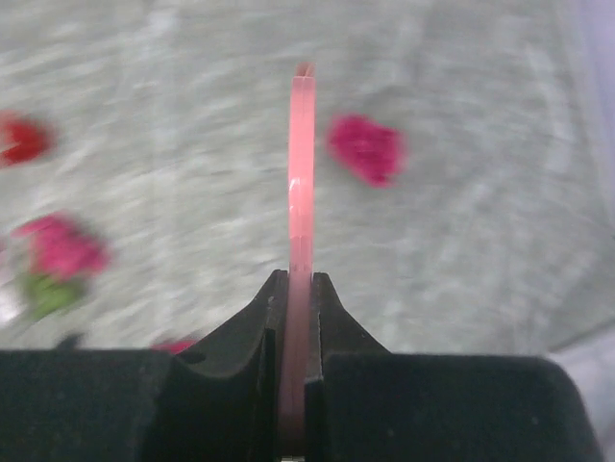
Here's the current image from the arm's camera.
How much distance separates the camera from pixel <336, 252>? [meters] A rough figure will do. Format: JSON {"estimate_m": 0.40}
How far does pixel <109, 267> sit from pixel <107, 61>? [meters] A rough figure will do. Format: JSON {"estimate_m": 0.18}
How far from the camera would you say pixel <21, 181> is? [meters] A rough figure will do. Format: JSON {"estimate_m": 0.36}
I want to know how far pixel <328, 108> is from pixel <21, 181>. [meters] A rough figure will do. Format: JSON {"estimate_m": 0.27}
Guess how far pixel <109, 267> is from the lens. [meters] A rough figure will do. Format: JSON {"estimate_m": 0.37}
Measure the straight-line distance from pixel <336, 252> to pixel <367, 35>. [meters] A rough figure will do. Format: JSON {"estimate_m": 0.20}
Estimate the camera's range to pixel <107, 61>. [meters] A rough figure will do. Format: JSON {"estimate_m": 0.36}
